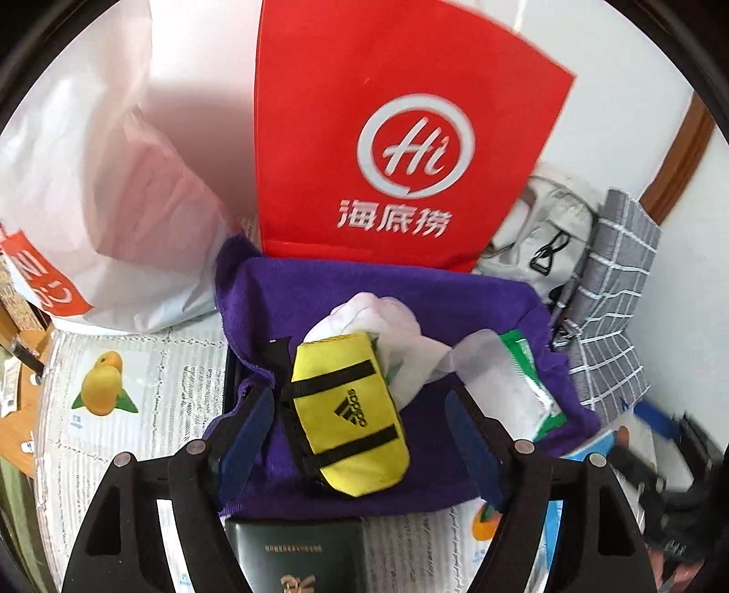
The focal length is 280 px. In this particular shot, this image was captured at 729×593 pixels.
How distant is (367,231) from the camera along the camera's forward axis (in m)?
0.231

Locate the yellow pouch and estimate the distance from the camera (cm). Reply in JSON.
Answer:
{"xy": [349, 413], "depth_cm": 17.3}

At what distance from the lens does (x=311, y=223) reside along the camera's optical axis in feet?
0.718

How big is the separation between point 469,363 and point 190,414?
0.781 ft

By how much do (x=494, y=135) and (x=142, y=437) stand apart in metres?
0.362

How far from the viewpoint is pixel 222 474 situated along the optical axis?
0.063 meters

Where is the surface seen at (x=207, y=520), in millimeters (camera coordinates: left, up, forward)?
(35, -47, 45)

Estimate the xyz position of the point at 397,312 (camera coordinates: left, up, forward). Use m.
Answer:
(-0.032, 0.004, 0.240)

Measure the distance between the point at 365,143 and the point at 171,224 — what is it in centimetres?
14.3

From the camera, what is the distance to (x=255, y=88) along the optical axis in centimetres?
12.0

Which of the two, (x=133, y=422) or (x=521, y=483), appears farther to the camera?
(x=133, y=422)

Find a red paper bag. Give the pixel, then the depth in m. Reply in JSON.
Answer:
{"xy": [401, 137], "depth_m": 0.160}

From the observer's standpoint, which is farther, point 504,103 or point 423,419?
point 423,419

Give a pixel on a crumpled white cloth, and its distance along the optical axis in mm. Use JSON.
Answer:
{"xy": [378, 315], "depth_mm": 208}

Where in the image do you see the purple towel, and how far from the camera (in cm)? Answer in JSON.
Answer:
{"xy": [315, 292], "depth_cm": 25.2}

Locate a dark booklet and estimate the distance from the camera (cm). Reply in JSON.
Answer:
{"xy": [296, 552], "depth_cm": 10.7}

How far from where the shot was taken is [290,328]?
0.798ft

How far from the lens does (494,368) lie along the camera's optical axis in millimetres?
226

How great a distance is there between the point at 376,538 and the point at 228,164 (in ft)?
1.259

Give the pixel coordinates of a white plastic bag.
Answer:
(114, 192)

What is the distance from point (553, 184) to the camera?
21.8cm

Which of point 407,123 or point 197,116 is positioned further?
point 197,116

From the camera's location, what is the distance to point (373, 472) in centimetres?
16.3
